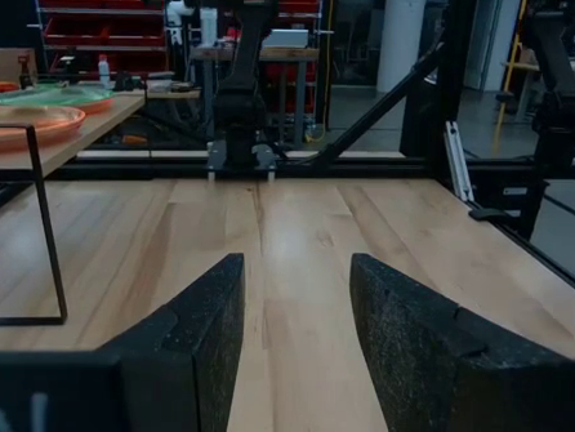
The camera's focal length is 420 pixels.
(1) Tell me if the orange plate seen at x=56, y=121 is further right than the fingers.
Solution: No.
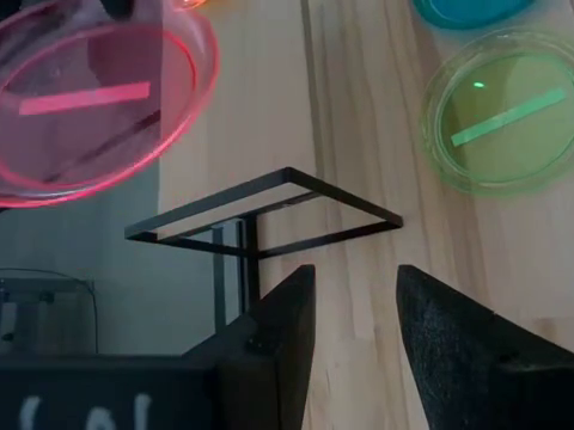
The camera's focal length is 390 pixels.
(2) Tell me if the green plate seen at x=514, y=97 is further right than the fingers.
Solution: Yes.
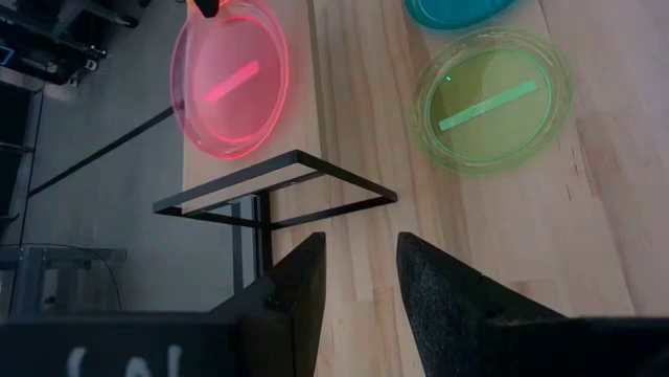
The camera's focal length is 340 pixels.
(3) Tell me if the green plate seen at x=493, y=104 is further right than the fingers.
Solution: Yes.
